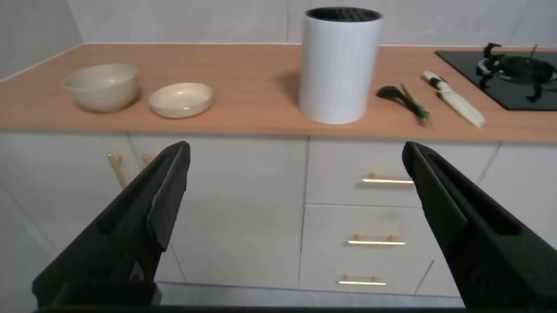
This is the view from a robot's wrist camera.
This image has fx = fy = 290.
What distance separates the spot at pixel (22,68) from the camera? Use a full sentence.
In camera coordinates, the spot at pixel (22,68) has a depth of 0.776 meters.
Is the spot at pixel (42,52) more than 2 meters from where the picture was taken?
No.
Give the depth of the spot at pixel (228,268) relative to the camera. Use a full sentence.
The picture puts the spot at pixel (228,268) at a depth of 0.866 meters.
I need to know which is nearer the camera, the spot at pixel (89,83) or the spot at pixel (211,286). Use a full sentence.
Between the spot at pixel (89,83) and the spot at pixel (211,286), the one more in the foreground is the spot at pixel (89,83).
